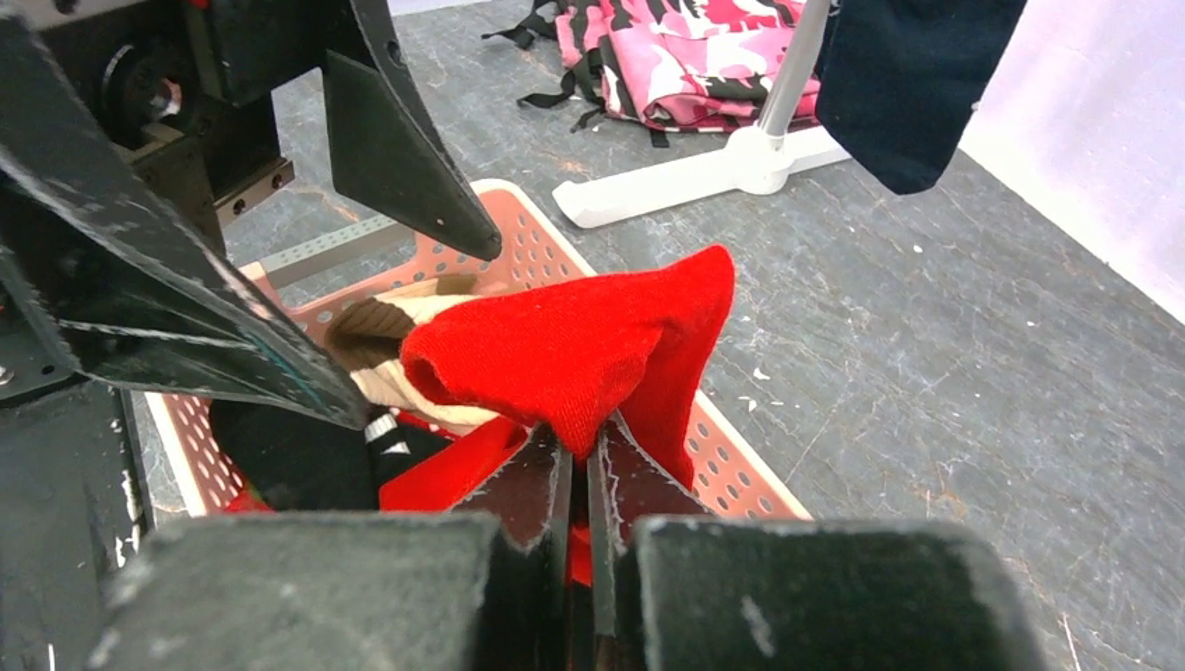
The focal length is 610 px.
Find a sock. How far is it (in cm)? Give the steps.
Position in the image: (911, 55)
Endpoints: (827, 31), (974, 104)
Span in the image = √((974 - 827)² + (104 - 31)²) = 164 px
True span ≈ 7.8 cm
Depth = focal length × true span / span in the image = 610 × 7.8 / 164 = 29.0 cm
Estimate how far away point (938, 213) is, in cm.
52.1
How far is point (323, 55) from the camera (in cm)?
20.9
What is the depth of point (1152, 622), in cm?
33.7
